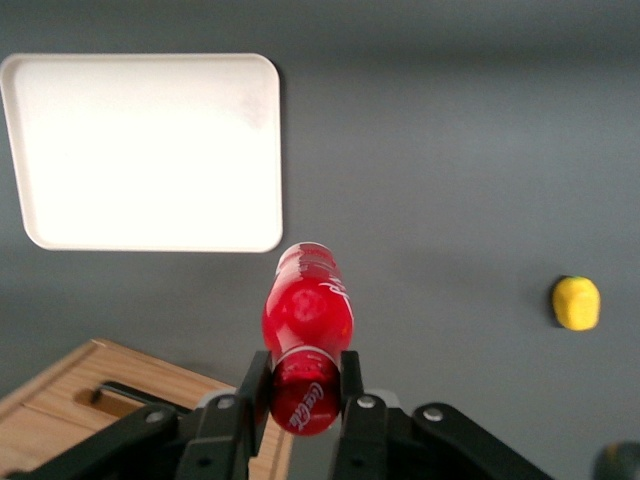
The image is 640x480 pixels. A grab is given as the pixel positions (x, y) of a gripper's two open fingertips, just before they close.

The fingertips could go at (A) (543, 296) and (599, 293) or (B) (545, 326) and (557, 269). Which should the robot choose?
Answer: A

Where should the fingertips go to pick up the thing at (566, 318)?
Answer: [[561, 327], [573, 270]]

